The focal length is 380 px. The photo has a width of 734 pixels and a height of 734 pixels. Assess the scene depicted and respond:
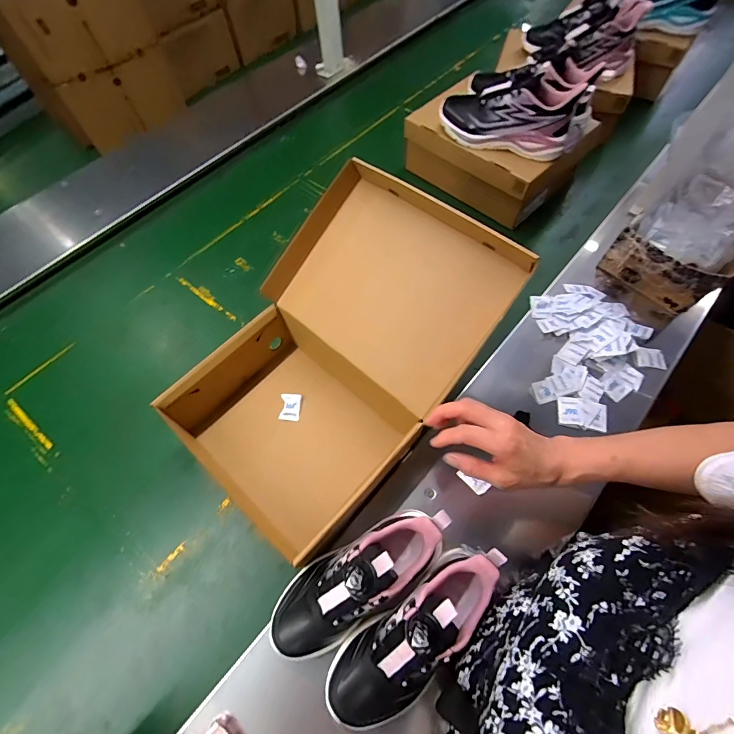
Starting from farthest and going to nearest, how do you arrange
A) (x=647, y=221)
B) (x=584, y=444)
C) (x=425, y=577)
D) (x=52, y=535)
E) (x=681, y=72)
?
1. (x=681, y=72)
2. (x=647, y=221)
3. (x=52, y=535)
4. (x=425, y=577)
5. (x=584, y=444)

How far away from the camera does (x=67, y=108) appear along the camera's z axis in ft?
5.850

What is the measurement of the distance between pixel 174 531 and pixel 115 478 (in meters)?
0.141

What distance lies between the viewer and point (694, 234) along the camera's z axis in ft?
2.001

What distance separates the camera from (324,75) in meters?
1.050

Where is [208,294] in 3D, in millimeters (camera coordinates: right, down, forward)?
(-319, -145, 755)

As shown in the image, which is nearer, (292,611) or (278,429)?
(292,611)

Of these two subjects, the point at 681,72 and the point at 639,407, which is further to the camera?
the point at 681,72

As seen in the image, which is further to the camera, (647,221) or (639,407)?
(647,221)

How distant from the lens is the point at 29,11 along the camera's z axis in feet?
4.877

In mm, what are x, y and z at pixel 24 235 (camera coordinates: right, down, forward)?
(-1871, -717, 2054)

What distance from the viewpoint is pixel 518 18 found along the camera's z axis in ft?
4.127

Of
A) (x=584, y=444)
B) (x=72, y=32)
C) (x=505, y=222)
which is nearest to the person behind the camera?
(x=584, y=444)

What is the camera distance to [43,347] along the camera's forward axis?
819 millimetres

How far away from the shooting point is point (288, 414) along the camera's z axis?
0.629 meters

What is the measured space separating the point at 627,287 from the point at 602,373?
198mm

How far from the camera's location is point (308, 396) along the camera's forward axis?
25.26 inches

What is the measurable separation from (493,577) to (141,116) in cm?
247.9

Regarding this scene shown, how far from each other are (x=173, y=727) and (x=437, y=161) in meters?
1.015

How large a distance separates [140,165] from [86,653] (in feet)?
7.587

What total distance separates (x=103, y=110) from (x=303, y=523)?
2281 millimetres

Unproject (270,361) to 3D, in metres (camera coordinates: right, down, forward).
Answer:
(-0.172, -0.010, 0.666)

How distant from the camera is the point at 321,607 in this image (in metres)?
0.424
